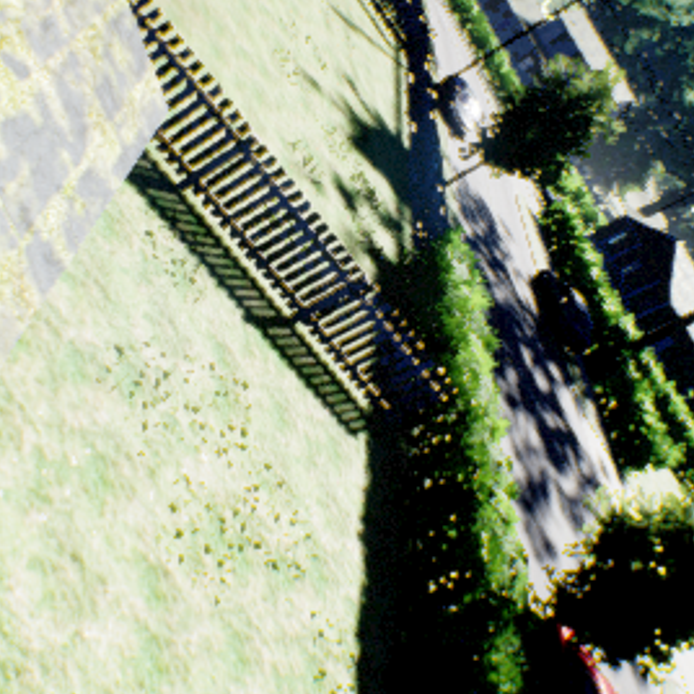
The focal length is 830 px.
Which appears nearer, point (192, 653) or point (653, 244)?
point (192, 653)

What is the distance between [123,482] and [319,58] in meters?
18.9

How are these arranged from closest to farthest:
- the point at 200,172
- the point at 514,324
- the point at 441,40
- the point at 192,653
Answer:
the point at 192,653, the point at 200,172, the point at 514,324, the point at 441,40

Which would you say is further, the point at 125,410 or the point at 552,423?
the point at 552,423

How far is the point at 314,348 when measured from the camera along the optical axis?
50.0 ft

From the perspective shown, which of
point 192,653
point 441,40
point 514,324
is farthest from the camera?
point 441,40

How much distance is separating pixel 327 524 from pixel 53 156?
10.7m

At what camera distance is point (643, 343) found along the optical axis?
45059 millimetres

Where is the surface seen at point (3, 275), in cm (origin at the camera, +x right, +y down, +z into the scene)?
(-100, -22, 235)

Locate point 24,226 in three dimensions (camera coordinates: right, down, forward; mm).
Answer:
(-999, -381, 2489)

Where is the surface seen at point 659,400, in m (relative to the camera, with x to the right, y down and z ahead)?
(17.83, 2.68, 49.34)

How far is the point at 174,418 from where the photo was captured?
1064 centimetres

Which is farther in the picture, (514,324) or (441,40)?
(441,40)

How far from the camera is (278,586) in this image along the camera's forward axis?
11.1m

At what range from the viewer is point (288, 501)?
12.1 m

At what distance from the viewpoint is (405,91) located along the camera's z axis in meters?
34.4

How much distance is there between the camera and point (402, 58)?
125ft

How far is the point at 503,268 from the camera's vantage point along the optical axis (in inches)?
1381

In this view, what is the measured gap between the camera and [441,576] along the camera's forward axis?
14860 mm

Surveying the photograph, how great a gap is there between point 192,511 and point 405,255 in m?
12.9

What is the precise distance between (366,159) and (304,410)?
12433 millimetres

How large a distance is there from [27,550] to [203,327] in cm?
493

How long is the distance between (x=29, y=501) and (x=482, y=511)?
8.10m
